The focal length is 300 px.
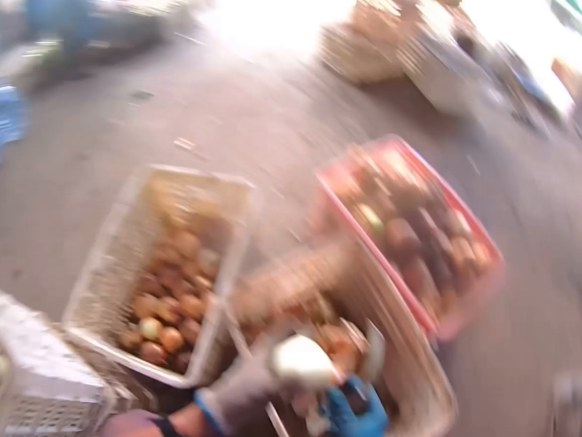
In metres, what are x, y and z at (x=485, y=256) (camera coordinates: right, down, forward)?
(0.561, 0.099, 0.729)

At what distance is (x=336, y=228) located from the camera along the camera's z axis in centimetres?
76.5

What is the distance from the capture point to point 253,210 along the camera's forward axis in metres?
0.74

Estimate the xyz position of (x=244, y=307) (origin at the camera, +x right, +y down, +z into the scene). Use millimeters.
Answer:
(-120, 236, 775)

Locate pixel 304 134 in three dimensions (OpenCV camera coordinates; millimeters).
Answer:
(63, -357, 1257)

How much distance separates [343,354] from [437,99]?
153.1 cm

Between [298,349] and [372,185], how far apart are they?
1.791 ft

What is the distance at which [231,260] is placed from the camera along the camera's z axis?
66.4 centimetres

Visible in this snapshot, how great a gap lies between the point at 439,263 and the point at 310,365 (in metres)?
0.53

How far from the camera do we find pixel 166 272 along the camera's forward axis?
820 millimetres

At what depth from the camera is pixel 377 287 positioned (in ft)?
2.18

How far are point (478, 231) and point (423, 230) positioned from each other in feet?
0.69

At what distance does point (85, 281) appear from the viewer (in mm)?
584

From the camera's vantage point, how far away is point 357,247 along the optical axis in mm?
698

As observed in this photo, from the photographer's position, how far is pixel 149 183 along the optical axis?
2.414ft

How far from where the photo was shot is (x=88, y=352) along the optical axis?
0.54 meters

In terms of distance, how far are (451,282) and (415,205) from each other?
0.23m

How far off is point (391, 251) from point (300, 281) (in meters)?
0.24
